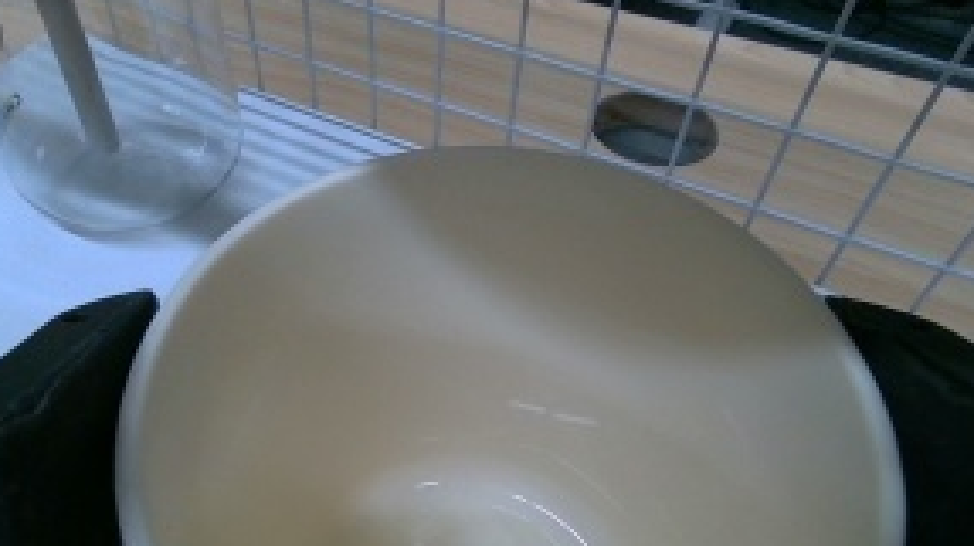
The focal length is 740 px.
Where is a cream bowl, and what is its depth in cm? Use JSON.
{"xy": [510, 486], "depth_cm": 12.2}
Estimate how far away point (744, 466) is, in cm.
9.3
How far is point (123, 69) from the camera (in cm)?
18.0
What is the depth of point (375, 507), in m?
0.118
